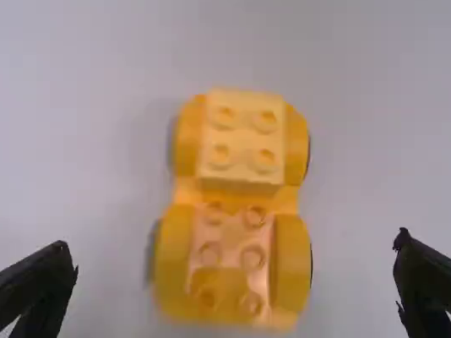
For the pale yellow studded brick at (241, 136) versus the car at (295, 266) in the camera frame, the vertical direction is up.
Horizontal centring requires the car at (295, 266) to move toward the left.
